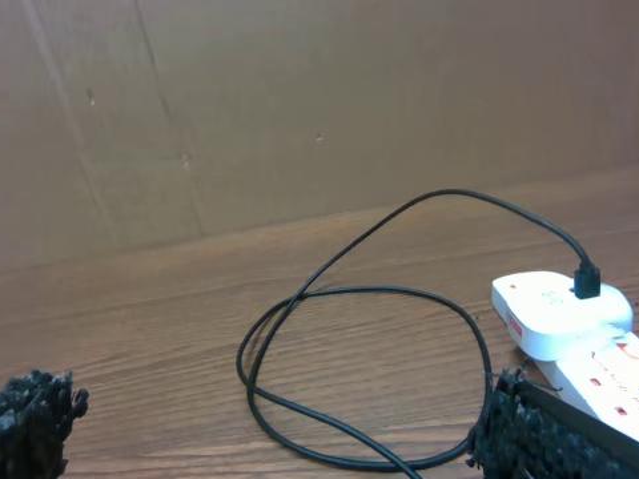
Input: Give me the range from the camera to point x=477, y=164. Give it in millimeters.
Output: 614
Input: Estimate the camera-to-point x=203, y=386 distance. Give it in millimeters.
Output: 364
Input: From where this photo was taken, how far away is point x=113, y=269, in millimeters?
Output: 601
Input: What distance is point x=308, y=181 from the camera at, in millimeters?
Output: 616
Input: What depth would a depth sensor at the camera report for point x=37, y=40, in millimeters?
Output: 522
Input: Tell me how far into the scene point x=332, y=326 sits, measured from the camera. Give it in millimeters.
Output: 409
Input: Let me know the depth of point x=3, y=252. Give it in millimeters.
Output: 651
